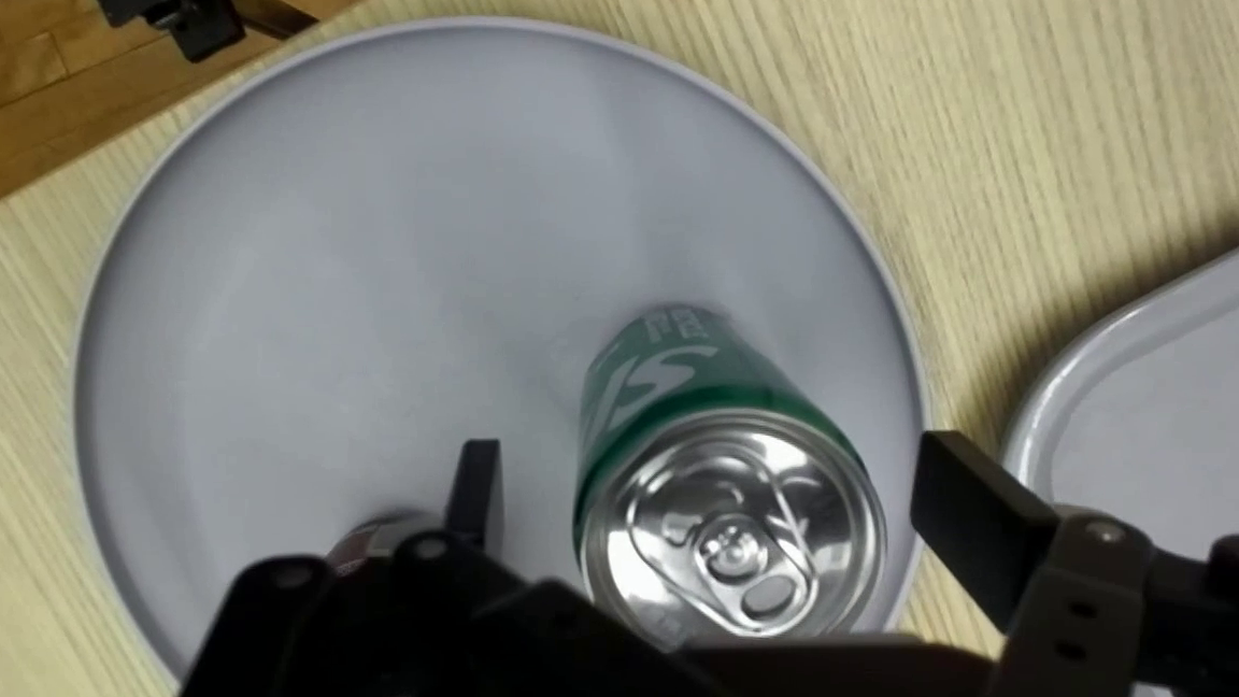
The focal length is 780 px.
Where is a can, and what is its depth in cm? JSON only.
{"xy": [729, 520], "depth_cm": 14.0}
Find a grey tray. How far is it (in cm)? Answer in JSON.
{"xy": [1126, 431], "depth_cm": 23.0}
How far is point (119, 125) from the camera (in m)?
0.988
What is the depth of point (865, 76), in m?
0.217
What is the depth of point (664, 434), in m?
0.139
